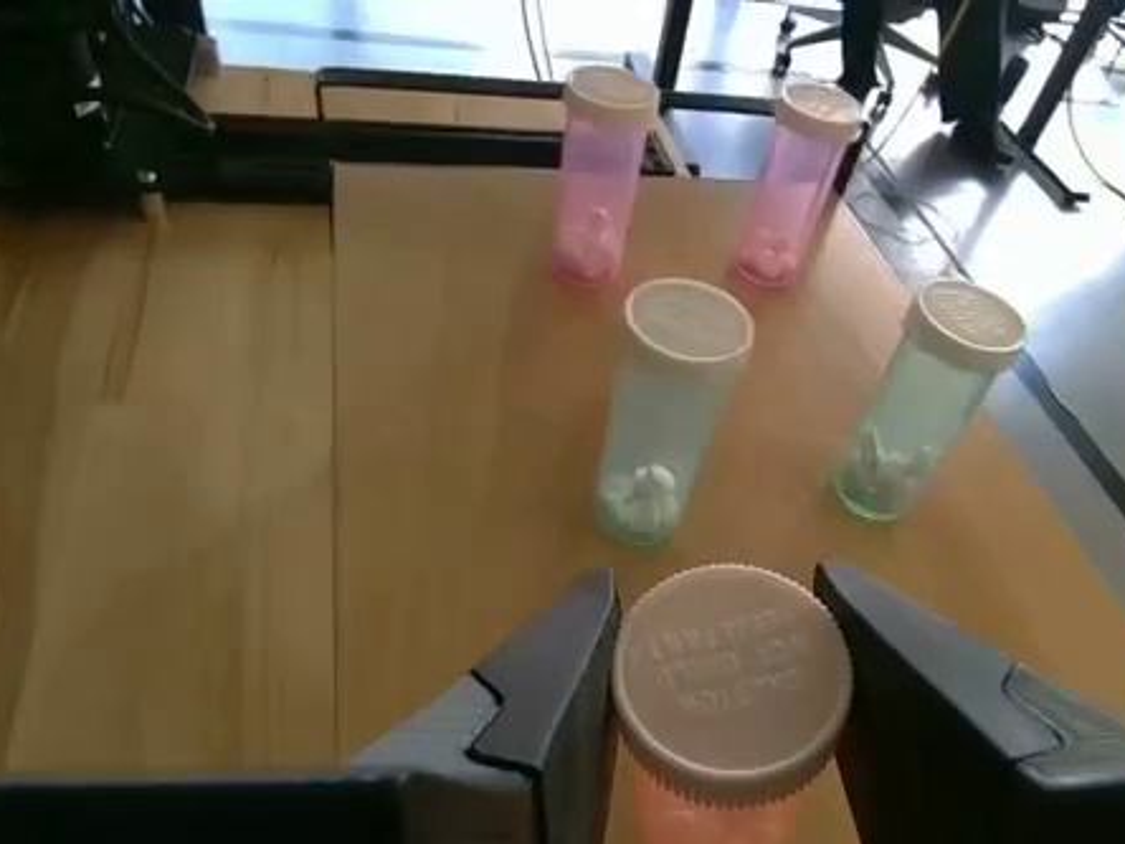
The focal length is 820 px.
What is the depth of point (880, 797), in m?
0.08
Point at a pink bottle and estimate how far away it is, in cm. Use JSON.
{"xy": [817, 110], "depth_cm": 24.3}
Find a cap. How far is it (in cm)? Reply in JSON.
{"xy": [730, 672], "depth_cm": 8.6}
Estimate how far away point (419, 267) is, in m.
0.26
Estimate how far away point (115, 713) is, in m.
0.29
